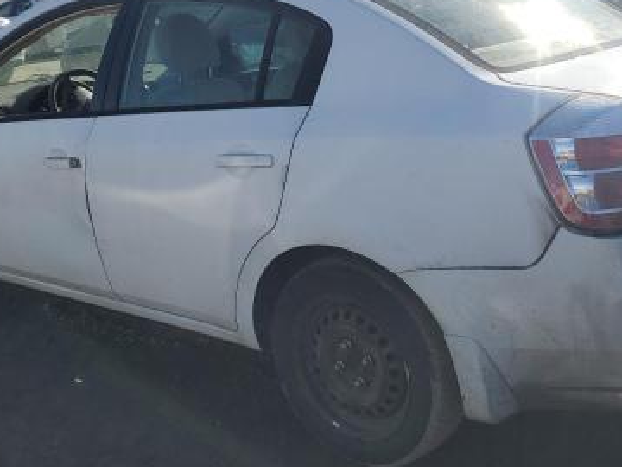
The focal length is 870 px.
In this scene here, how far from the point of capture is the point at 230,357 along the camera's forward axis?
3.95 meters

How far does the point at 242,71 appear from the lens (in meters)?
3.11

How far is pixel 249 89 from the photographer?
3046 mm

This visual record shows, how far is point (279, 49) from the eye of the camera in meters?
2.99

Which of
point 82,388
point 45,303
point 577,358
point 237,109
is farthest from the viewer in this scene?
point 45,303

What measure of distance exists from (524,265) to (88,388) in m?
2.16

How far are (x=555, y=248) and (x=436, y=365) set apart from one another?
0.55 m

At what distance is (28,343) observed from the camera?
14.0 ft

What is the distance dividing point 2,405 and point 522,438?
2.14 m

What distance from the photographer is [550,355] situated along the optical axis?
2462mm

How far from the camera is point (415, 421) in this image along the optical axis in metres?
2.78

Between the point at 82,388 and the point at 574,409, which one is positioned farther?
the point at 82,388

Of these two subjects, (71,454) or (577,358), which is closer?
(577,358)

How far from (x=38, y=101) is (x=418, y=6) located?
224cm

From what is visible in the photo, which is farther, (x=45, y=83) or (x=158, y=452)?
(x=45, y=83)

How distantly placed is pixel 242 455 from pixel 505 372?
1.10m

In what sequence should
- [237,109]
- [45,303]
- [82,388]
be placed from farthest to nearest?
[45,303]
[82,388]
[237,109]

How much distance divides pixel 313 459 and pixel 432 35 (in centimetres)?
153

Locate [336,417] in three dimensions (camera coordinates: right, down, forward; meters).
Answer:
(0.09, 0.64, 3.03)

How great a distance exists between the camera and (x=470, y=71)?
2.57 meters

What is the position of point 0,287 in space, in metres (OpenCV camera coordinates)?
(-1.78, 0.31, 5.05)

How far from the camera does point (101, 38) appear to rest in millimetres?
3751

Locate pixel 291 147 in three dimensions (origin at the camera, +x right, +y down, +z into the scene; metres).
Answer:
(-0.06, -0.28, 2.82)
